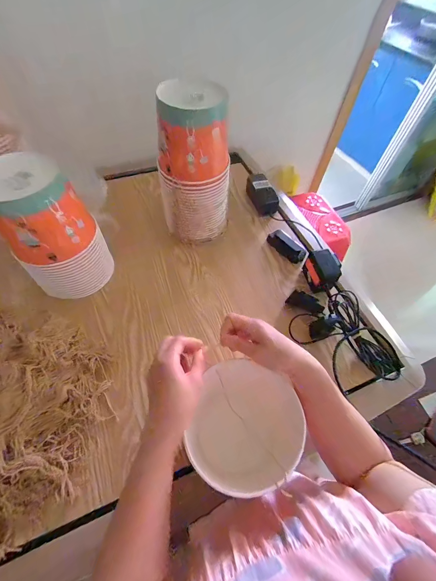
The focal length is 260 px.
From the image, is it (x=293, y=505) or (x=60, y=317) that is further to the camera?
(x=60, y=317)

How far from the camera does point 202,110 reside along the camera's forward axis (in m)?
0.467

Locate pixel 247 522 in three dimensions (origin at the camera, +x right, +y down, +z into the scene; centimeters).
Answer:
(3.7, 29.8, 33.8)

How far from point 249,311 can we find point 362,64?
1.179 m

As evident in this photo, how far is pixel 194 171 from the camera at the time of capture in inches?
21.00

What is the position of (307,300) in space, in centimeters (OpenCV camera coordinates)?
(19.9, 2.2, 58.6)

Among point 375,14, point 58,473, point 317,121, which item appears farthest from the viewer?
point 317,121

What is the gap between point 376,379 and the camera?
0.527 metres

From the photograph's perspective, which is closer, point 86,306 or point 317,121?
point 86,306

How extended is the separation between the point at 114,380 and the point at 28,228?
297 millimetres

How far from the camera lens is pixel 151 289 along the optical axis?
0.624 m

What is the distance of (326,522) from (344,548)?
0.035 metres

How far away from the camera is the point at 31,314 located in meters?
0.546

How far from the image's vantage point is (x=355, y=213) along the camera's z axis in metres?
2.120

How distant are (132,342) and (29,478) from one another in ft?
0.823

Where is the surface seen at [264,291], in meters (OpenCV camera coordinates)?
(0.110, 0.003, 0.627)

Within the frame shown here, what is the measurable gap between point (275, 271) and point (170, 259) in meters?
0.270

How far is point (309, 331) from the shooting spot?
57.1 centimetres

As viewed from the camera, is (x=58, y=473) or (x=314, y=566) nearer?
(x=314, y=566)

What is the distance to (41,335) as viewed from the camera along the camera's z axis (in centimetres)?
50.0

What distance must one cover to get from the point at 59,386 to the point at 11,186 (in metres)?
0.336

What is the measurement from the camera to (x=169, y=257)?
2.219ft

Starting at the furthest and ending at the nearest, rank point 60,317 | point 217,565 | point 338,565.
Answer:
point 60,317 > point 217,565 > point 338,565
